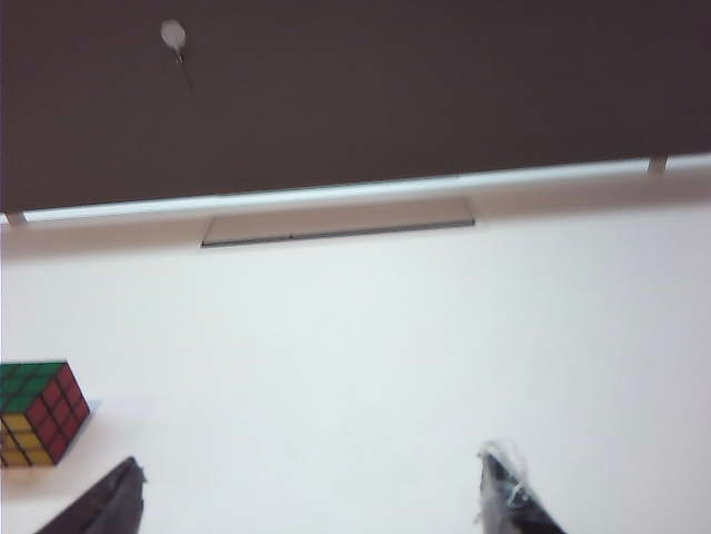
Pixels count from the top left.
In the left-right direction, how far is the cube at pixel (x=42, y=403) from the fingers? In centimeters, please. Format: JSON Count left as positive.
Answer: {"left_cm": 23.1}
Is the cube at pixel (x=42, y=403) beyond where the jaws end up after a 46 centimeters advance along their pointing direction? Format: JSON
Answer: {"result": false}
